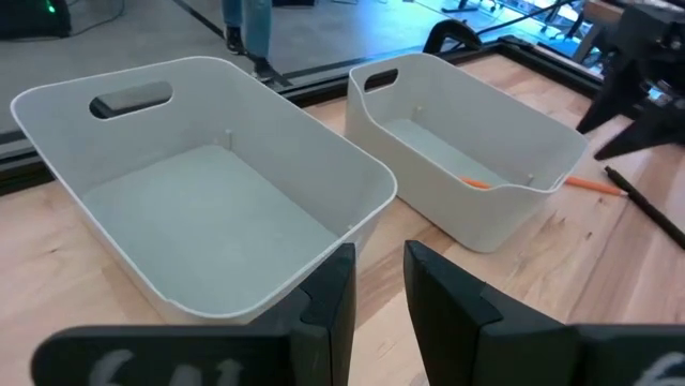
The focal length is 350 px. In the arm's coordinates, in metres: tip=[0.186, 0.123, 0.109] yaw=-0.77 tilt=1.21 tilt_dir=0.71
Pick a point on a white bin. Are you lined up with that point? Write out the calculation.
White bin: pixel (443, 128)
Where the gripper would land, going straight down: below the image
Offset right in the image ≈ 0.122 m
Offset up in the image ≈ 0.277 m
Image right, in the arm's axes = (cos(yaw), sin(yaw)) = (cos(-0.77), sin(-0.77)) = (0.718, -0.696)
Image up, in the arm's axes = (-sin(yaw), cos(yaw)) = (0.696, 0.718)
Move = offset right · image right + offset up · image up = 0.122 · (0.718, -0.696) + 0.277 · (0.696, 0.718) = (0.280, 0.114) m
New position = tip + move = (0.186, 0.123) + (0.280, 0.114) = (0.466, 0.237) m
Distance to move = √(0.280² + 0.114²) = 0.302 m
Lined up (within 0.02 m)? 0.302 ≥ 0.02, so no
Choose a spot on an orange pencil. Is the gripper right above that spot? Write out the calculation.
Orange pencil: pixel (610, 189)
Where the gripper would land, going straight down: below the image
Offset right in the image ≈ 0.332 m
Offset up in the image ≈ 0.241 m
Image right, in the arm's axes = (cos(yaw), sin(yaw)) = (cos(-0.77), sin(-0.77)) = (0.718, -0.696)
Image up, in the arm's axes = (-sin(yaw), cos(yaw)) = (0.696, 0.718)
Move = offset right · image right + offset up · image up = 0.332 · (0.718, -0.696) + 0.241 · (0.696, 0.718) = (0.406, -0.058) m
New position = tip + move = (0.186, 0.123) + (0.406, -0.058) = (0.592, 0.065) m
Distance to move = √(0.406² + (-0.058)²) = 0.410 m
Lined up (within 0.02 m)? 0.410 ≥ 0.02, so no
